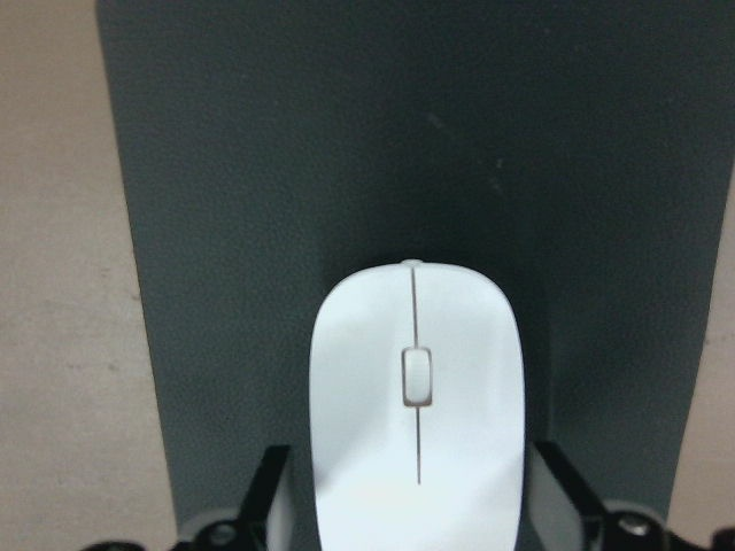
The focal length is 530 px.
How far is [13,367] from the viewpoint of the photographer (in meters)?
0.17

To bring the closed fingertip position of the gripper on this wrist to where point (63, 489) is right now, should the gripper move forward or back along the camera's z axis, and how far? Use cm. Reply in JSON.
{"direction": "forward", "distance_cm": 1.9}

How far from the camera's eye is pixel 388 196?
0.15 m

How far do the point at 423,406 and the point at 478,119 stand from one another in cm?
7.8

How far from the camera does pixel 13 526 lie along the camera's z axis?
18.4 centimetres

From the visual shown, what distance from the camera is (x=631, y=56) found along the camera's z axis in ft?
0.45

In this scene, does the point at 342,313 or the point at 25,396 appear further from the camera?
the point at 25,396

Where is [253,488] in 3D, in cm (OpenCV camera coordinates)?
(-2.8, 5.1, 12.8)

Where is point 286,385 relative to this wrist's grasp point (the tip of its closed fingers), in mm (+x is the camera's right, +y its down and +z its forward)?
(-38, -23, 6)

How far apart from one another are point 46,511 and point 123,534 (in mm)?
27

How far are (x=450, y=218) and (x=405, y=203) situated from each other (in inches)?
0.53

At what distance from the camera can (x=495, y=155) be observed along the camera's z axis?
145 millimetres

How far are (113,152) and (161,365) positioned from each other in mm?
65

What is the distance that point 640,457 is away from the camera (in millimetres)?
173

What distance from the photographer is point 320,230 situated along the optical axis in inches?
5.98

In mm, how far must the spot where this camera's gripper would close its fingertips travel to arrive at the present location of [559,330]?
61

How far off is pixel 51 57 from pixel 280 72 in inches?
2.36

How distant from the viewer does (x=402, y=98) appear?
5.55 inches

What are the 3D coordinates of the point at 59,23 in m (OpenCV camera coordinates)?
(-0.080, -0.065, 0.136)

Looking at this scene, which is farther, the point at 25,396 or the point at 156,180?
the point at 25,396

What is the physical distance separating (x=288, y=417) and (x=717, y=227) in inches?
5.45

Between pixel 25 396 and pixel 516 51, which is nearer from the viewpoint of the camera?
pixel 516 51

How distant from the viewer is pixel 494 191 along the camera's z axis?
14.8cm

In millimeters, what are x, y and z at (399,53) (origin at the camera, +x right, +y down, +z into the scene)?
(8, -57, 138)

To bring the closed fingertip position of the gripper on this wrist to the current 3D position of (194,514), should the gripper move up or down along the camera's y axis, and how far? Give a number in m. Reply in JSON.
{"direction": "down", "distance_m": 0.024}
